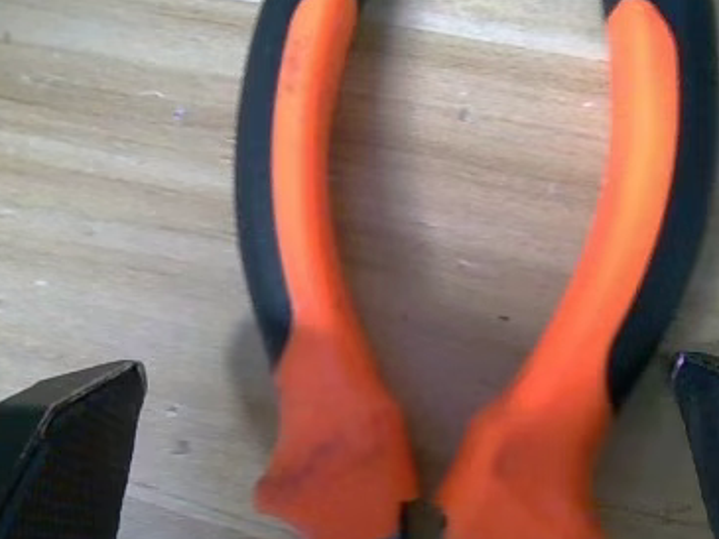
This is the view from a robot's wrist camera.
Report the depth value at the spot at pixel [302, 416]. The camera's distance to the spot at pixel [302, 416] comes out to 9.9 cm.
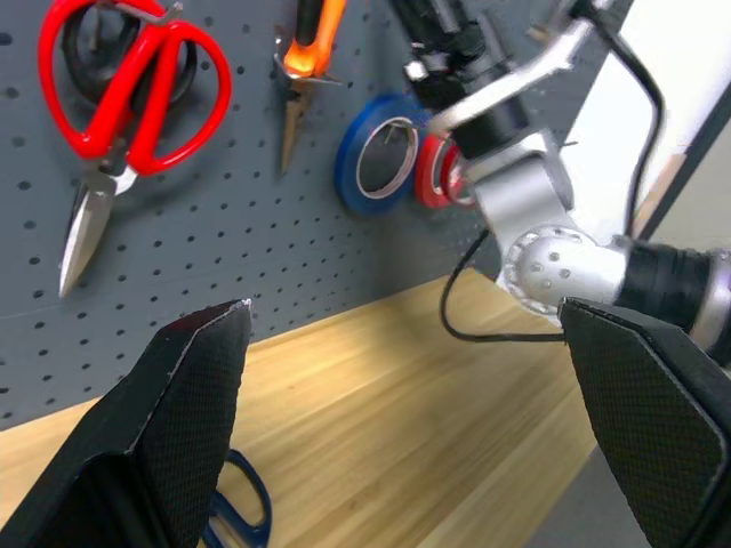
Report the depth value at the spot at pixel [493, 433]. The camera's distance to the spot at pixel [493, 433] comes out to 45.0 cm.
